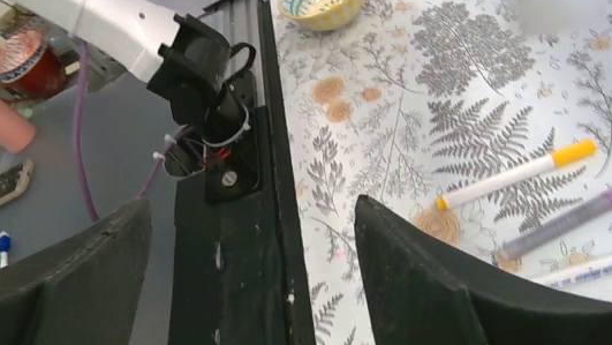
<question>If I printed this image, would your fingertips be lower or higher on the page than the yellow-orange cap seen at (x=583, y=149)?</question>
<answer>Lower.</answer>
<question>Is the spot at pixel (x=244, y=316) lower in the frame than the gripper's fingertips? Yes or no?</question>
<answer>Yes.</answer>
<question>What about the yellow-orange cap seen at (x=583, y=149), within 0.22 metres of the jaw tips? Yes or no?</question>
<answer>No.</answer>
